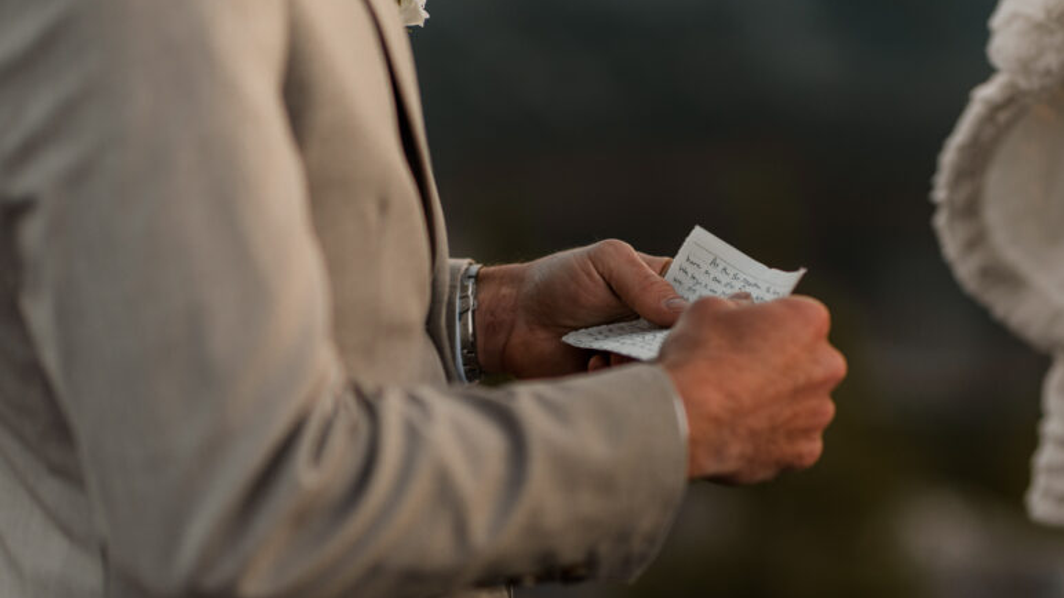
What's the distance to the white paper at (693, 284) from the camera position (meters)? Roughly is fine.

~1.12m

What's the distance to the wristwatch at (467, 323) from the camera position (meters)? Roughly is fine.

~1.20m

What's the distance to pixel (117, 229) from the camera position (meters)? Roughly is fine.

~0.84m

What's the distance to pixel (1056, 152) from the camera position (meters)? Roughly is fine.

~1.53m

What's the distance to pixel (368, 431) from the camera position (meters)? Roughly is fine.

~0.90m

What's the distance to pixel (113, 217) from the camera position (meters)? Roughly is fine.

~0.84m

